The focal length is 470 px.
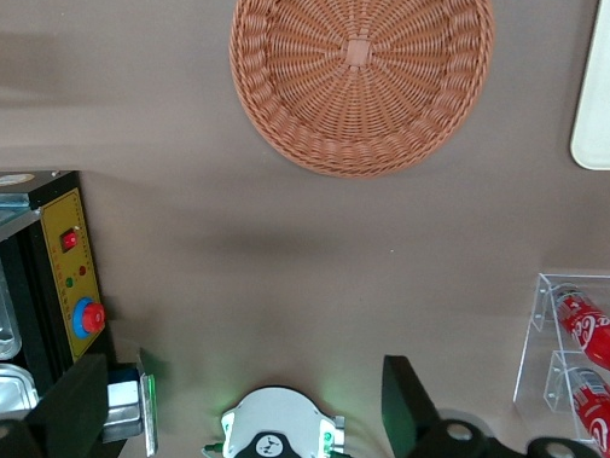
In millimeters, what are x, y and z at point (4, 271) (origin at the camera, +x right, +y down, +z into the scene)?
(-381, 54, 575)

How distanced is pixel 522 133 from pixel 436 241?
0.578 ft

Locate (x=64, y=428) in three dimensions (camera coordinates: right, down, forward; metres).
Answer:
(-0.062, 0.051, 0.119)

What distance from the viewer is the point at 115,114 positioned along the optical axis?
621 mm

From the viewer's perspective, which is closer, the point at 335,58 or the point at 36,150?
the point at 335,58

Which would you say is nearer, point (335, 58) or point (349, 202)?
point (335, 58)

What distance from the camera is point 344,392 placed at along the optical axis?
0.76 meters

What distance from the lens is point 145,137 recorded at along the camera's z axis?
2.066 ft

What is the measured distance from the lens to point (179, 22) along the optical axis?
1.879 feet

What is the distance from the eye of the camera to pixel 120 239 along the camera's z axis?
2.264 ft

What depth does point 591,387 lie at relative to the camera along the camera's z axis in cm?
58.9

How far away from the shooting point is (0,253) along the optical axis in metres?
0.56

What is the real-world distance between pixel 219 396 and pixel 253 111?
487mm

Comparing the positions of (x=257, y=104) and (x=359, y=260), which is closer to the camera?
(x=257, y=104)

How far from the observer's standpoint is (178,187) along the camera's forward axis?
65.5 cm

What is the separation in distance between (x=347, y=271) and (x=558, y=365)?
298 mm

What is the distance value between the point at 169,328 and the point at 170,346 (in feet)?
0.11

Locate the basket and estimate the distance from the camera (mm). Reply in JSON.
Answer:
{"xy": [362, 45], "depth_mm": 560}
